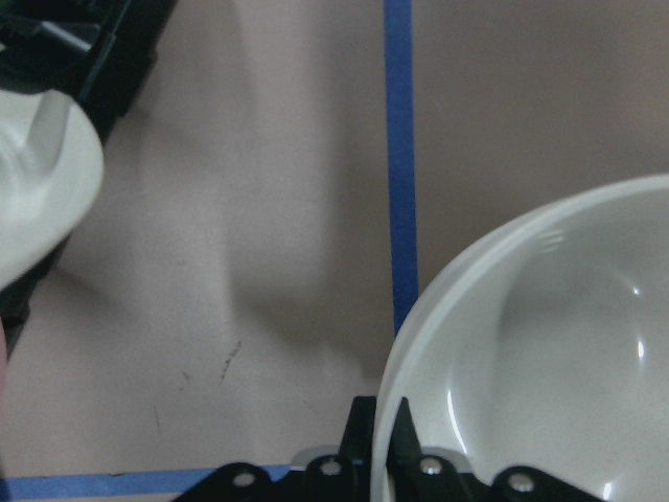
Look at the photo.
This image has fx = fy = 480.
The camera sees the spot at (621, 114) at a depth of 18.2 cm.
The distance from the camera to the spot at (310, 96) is 17.7 cm.
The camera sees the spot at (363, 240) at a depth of 18.6 cm.
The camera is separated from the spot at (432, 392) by 19.6 cm.
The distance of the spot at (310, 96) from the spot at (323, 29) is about 2.4 cm.
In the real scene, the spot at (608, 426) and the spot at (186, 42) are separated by 22.3 cm, point to point.
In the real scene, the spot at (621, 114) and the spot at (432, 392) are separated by 12.9 cm, point to point.
